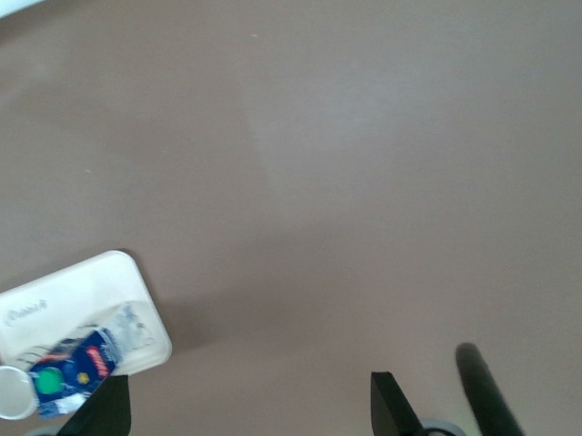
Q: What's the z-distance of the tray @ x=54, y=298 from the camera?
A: 71.1 centimeters
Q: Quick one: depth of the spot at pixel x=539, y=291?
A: 70.2 centimeters
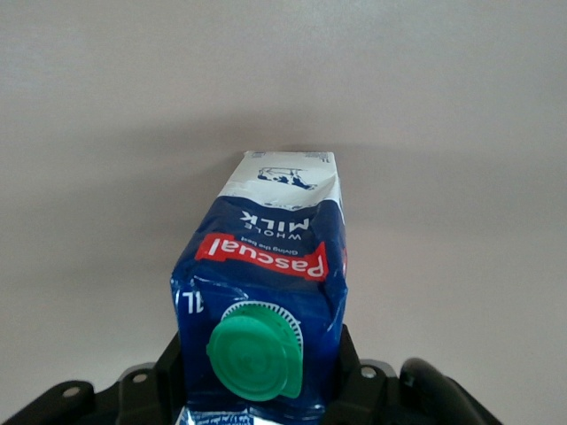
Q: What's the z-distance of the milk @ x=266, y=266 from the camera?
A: 12.1 centimeters
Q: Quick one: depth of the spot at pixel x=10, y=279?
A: 39.1 centimeters
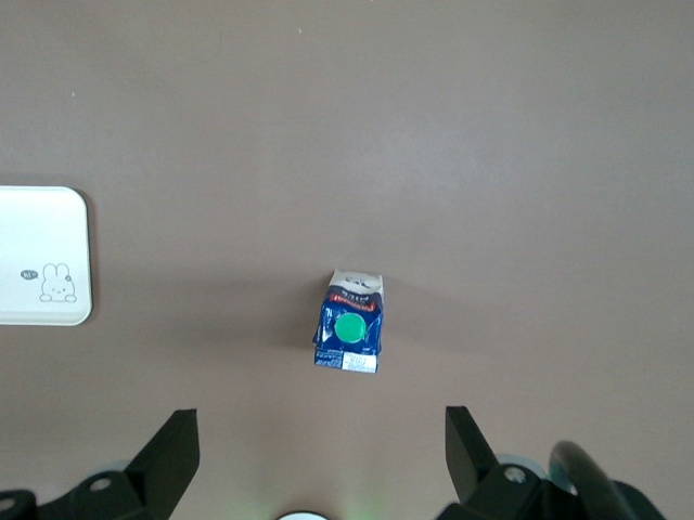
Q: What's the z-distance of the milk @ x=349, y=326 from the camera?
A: 46.5 centimeters
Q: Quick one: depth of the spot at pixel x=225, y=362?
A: 68.2 centimeters
